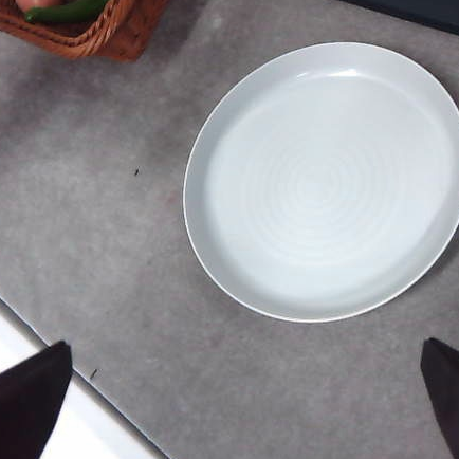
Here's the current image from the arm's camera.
<question>To center the gripper on the green pepper, go left or right?</question>
<answer>left</answer>
<question>camera to the green pepper distance pls
(in m) Roughly is fine.</question>
<answer>0.40 m</answer>
<question>wrist camera vertical offset from the gripper axis to the green pepper
(in m) Roughly is fine.</question>
<answer>0.11 m up</answer>
<question>Calculate the end-effector-frame translation, excluding approach, that aligns the gripper with the basket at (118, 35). (in m) Roughly is fine.</question>
<answer>0.10 m left; 0.09 m up</answer>
<question>how much to nudge the hand left or right for the plate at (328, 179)
(in m) Roughly is fine.</question>
<answer>0.05 m right</answer>
<question>How far forward until the jaws are level with the plate (m)? Roughly is fine.</question>
<answer>0.20 m</answer>
